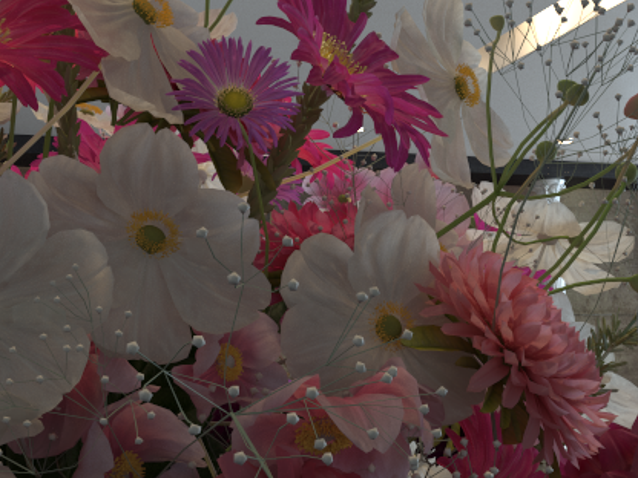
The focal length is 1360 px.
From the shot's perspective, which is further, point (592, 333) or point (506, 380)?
point (592, 333)

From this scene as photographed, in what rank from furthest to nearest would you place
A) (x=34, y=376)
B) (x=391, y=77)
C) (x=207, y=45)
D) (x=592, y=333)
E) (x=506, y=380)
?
(x=592, y=333) > (x=391, y=77) > (x=506, y=380) > (x=207, y=45) > (x=34, y=376)

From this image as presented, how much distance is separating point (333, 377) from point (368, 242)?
4cm

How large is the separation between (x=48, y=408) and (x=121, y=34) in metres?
0.11

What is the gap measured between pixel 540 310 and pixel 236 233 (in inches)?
3.5

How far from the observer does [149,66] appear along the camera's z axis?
37cm

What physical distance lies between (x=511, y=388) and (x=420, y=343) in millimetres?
29

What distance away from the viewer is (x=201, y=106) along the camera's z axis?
0.35m

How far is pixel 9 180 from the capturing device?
33cm

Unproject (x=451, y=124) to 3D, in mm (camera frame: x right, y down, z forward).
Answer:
(45, -39, 462)

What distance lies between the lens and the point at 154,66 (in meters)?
0.38

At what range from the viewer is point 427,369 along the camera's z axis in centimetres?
40

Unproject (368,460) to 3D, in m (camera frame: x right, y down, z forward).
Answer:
(0.01, 0.06, 0.36)

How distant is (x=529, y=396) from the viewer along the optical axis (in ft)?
1.27

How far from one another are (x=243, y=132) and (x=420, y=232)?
0.22 feet

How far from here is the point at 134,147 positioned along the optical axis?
38 centimetres

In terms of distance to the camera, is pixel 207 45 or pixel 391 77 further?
pixel 391 77

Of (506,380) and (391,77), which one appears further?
(391,77)

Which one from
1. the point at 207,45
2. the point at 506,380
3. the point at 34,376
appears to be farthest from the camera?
the point at 506,380

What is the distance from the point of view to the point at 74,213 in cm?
37

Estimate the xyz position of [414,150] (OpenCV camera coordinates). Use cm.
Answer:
(60, -55, 856)

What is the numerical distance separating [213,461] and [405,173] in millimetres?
114

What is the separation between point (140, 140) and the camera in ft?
1.25
